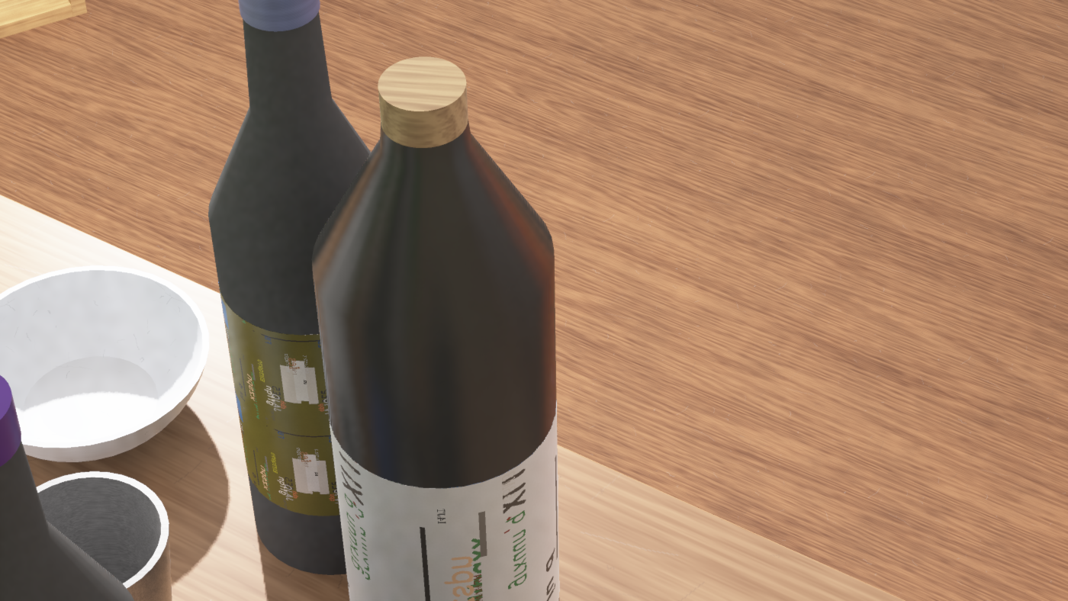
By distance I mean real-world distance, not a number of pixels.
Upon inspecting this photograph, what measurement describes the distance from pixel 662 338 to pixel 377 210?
5.038 ft

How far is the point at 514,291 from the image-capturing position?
2.627 feet

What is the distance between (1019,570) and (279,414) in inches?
50.18

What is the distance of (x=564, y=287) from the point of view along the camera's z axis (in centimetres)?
236.8

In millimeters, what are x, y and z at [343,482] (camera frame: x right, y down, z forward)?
(-73, 70, 878)

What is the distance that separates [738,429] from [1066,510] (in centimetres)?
32.0

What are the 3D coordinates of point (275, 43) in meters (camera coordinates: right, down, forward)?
(-0.096, -0.095, 0.844)

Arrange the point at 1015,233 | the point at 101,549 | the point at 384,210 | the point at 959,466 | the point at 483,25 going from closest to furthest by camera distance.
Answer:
the point at 384,210, the point at 101,549, the point at 959,466, the point at 1015,233, the point at 483,25

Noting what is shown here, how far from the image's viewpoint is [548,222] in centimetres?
244.2

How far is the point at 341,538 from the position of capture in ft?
3.284

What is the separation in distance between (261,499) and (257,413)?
60 millimetres

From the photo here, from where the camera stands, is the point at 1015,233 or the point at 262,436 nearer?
the point at 262,436

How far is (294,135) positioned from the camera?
0.871 metres

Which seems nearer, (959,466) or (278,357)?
(278,357)

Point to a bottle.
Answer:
(439, 360)

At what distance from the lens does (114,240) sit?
2.433m

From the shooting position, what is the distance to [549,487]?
888mm

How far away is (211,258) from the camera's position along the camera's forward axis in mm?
2410
